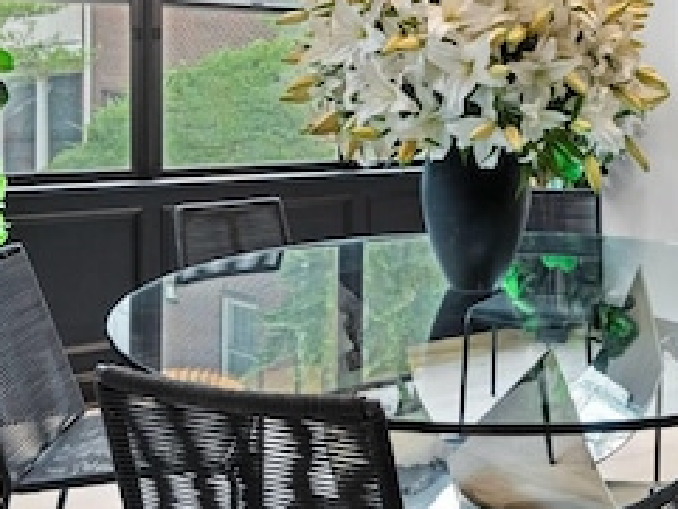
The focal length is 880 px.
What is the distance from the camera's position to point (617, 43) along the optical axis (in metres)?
1.69

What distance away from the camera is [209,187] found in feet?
12.8

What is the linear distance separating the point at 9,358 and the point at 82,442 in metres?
0.25

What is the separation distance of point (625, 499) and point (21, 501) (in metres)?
1.79

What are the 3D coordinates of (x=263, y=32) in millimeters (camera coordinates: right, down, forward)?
(-336, -1030, 4085)

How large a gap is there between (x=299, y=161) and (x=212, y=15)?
772mm

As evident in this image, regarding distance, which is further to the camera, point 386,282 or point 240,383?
point 386,282

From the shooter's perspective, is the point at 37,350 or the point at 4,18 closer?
the point at 37,350

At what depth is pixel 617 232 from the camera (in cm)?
434

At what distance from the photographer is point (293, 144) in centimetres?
421

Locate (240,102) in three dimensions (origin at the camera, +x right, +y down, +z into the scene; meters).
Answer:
(-0.43, -0.70, 4.08)

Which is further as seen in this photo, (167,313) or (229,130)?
(229,130)

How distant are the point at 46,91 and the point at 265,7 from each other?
994 millimetres

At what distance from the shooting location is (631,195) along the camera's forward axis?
167 inches

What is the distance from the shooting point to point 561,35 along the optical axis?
1637 millimetres

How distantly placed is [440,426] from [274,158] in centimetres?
297

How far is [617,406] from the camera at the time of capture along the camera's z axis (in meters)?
1.39

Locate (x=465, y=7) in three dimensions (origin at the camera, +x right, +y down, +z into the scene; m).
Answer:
(0.24, -0.46, 1.59)

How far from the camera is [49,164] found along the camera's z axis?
12.4 feet

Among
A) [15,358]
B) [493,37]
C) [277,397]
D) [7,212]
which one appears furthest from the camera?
[7,212]

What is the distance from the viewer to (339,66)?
1801 mm

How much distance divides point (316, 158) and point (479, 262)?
2.39 m

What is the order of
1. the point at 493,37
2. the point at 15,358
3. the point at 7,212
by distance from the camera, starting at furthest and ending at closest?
the point at 7,212
the point at 15,358
the point at 493,37
